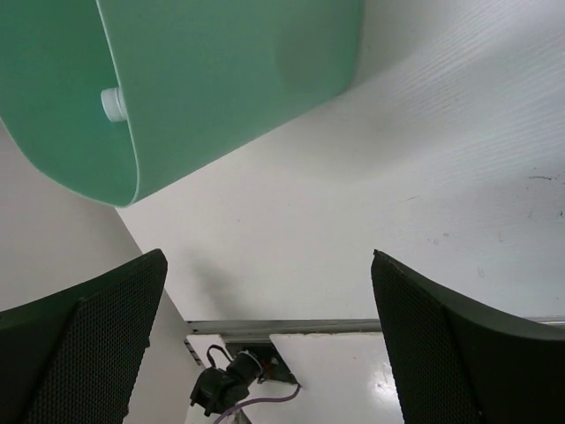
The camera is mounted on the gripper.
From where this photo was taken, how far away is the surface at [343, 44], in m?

0.303 metres, roughly.

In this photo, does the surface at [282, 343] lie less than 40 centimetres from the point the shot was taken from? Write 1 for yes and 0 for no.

0

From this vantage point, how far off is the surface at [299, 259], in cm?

Roughly 53.2 centimetres from the viewpoint.

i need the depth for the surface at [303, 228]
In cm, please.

Approximately 49.7 centimetres.

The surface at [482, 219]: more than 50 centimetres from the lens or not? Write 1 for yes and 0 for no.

0

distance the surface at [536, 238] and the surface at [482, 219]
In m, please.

0.047 metres

